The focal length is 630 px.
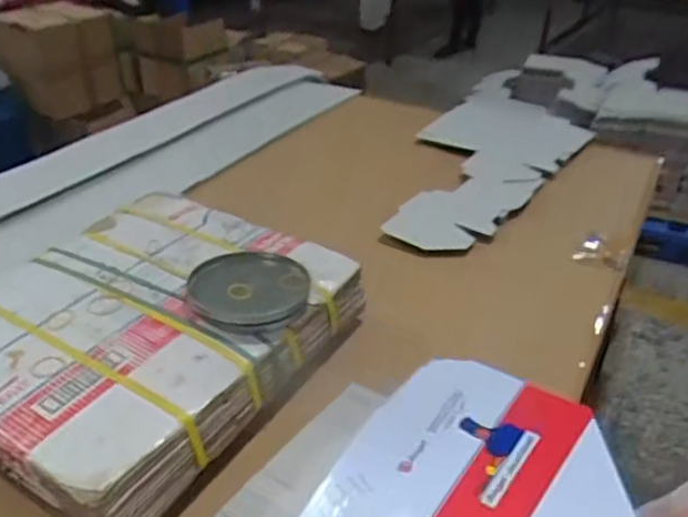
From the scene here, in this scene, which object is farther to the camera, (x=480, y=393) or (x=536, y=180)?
(x=536, y=180)

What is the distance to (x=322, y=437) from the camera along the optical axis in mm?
794

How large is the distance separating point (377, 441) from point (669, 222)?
2060 mm

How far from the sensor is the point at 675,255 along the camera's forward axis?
2.142 m

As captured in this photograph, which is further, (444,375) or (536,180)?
(536,180)

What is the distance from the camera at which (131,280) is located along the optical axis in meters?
0.902

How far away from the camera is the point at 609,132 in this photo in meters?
2.399

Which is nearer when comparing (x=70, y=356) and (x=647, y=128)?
(x=70, y=356)

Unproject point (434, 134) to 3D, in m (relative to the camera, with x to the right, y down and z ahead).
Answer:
(0.229, -0.311, 1.587)

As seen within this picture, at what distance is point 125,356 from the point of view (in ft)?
2.514

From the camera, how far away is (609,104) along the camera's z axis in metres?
2.280

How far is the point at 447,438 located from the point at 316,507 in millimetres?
97

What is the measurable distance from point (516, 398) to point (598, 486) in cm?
7.4

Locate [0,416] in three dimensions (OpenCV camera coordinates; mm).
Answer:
(-380, 174, 693)

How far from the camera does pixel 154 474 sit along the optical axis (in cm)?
66.6

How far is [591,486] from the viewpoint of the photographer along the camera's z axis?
34.9 cm

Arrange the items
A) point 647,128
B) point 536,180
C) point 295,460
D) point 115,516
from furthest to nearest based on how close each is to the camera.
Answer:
point 647,128 → point 536,180 → point 295,460 → point 115,516

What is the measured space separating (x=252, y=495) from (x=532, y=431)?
43.2 centimetres

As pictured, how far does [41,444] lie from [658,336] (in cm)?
184.9

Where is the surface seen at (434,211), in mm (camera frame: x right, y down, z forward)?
(197, -102, 1369)

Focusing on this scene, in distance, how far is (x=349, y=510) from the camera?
1.320 ft

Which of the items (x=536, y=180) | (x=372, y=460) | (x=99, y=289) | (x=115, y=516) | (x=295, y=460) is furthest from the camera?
(x=536, y=180)

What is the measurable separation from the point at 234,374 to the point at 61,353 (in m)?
0.214
